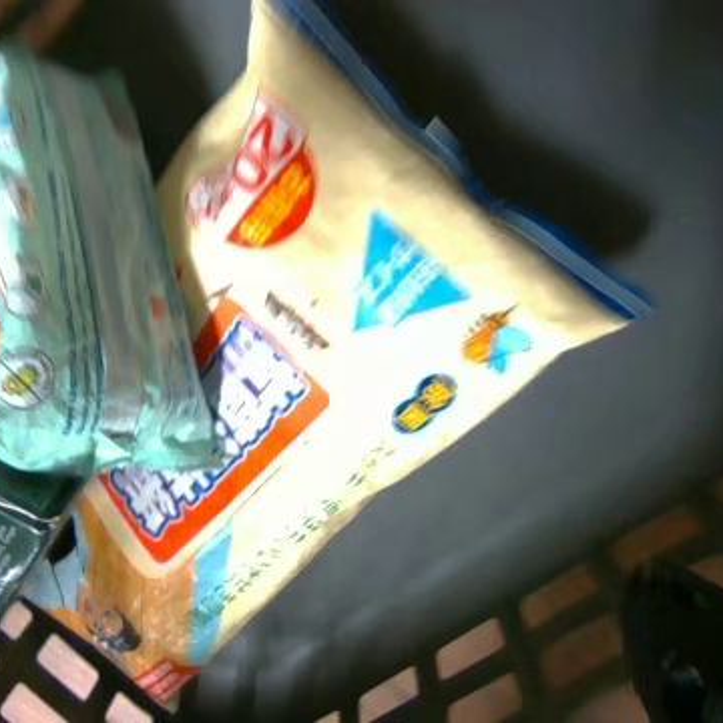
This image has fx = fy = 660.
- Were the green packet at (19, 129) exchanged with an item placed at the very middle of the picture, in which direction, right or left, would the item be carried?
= left
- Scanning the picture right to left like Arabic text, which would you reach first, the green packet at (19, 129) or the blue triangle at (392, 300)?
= the blue triangle
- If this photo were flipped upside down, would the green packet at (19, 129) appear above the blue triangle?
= no
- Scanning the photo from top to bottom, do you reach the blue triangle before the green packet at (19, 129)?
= no
